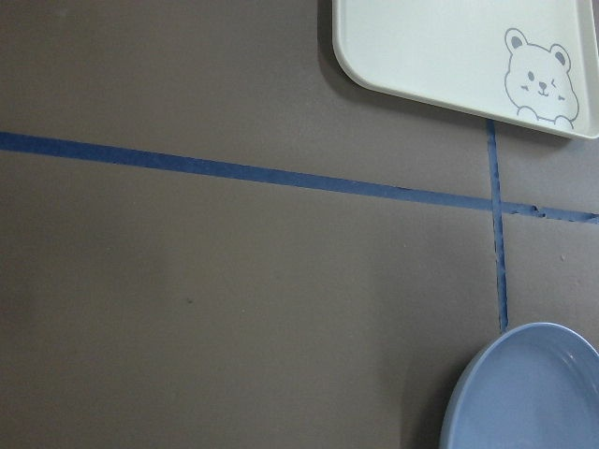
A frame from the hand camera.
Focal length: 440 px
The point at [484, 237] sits 361 mm from the camera.
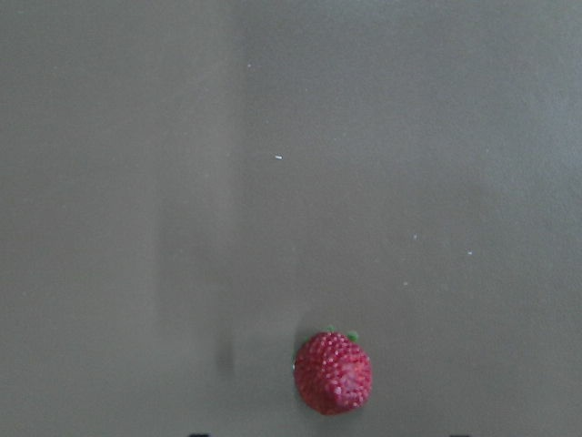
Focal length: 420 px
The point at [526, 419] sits 175 mm from the camera.
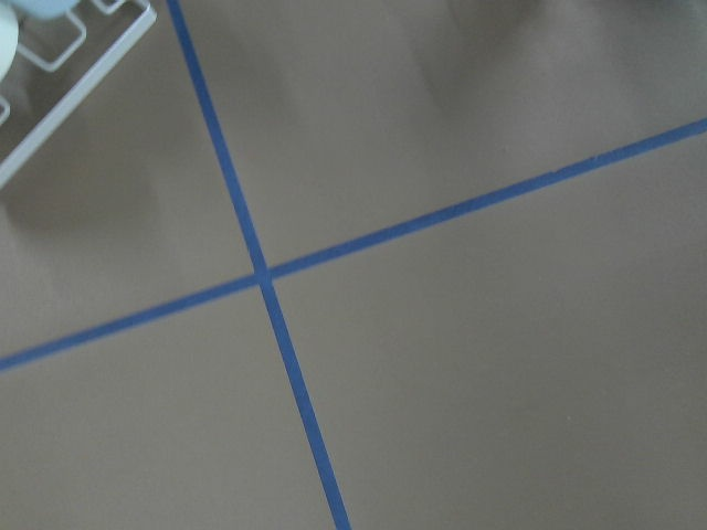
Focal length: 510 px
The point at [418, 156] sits 392 mm from the camera.
